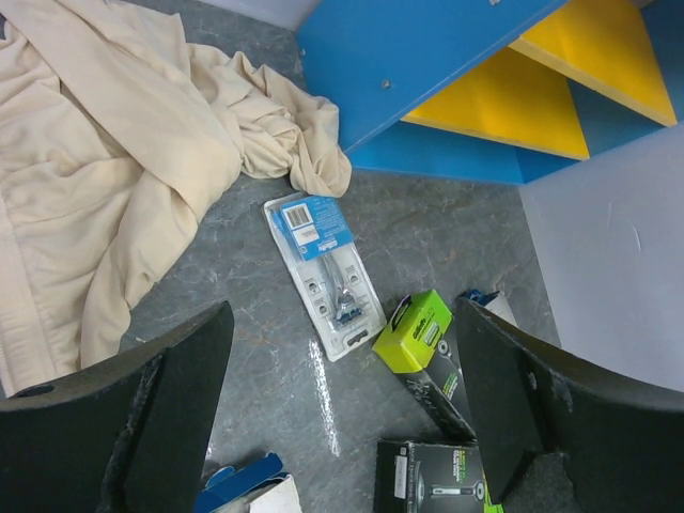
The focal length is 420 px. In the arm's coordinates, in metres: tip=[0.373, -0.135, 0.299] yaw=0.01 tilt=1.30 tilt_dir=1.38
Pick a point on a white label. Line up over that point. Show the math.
White label: at (400, 462)
Where the gripper would land: (154, 371)
Offset right in the picture ≈ 0.257 m
Offset up in the picture ≈ -0.086 m
Picture right, in the arm's axes = (cos(yaw), sin(yaw)) = (cos(0.01), sin(0.01)) = (1.000, 0.010)
Picture up, in the arm's axes = (-sin(yaw), cos(yaw)) = (-0.010, 1.000)
Move = offset right · picture right + offset up · picture up = 0.257 · (1.000, 0.010) + (-0.086) · (-0.010, 1.000) = (0.258, -0.083) m
Target = tip + move = (0.373, -0.135) + (0.258, -0.083) = (0.631, -0.218) m
Distance to move = √(0.258² + (-0.083)²) = 0.271 m
Lined up already (within 0.02 m)? 0.271 ≥ 0.02, so no
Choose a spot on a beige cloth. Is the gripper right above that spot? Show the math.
Beige cloth: at (131, 123)
Where the gripper would land: (154, 371)
Offset right in the picture ≈ -0.061 m
Offset up in the picture ≈ 0.210 m
Picture right, in the arm's axes = (cos(yaw), sin(yaw)) = (cos(0.01), sin(0.01)) = (1.000, 0.010)
Picture up, in the arm's axes = (-sin(yaw), cos(yaw)) = (-0.010, 1.000)
Move = offset right · picture right + offset up · picture up = -0.061 · (1.000, 0.010) + 0.210 · (-0.010, 1.000) = (-0.063, 0.209) m
Target = tip + move = (0.373, -0.135) + (-0.063, 0.209) = (0.310, 0.074) m
Distance to move = √((-0.063)² + 0.209²) = 0.218 m
Lined up (within 0.02 m)? 0.218 ≥ 0.02, so no
